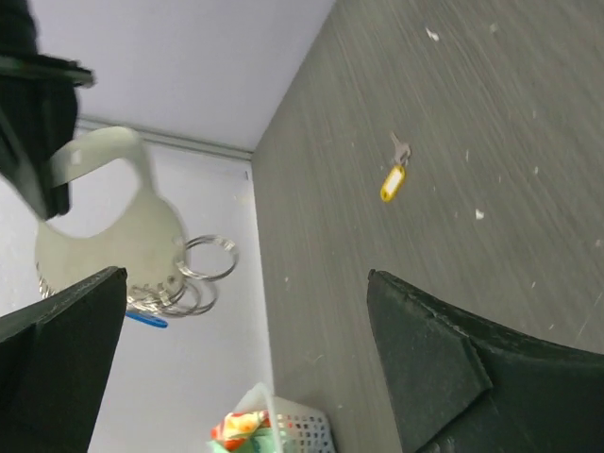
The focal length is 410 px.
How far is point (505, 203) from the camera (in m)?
0.36
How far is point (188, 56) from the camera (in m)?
0.82
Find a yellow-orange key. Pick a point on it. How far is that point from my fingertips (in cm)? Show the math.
Where the fingertips would meet: at (246, 278), depth ~ 14.9 cm
Yellow-orange key: at (394, 179), depth ~ 50.3 cm
Ahead = object depth - fingertip depth = 50.3 - 14.9 = 35.4 cm
Right of the fingertips ~ 17.6 cm
Down from the fingertips ~ -7.9 cm
Straight-line distance = sqrt(ahead**2 + right**2 + down**2) = sqrt(35.4**2 + 17.6**2 + (-7.9)**2) = 40.3 cm
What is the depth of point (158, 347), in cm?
75.4
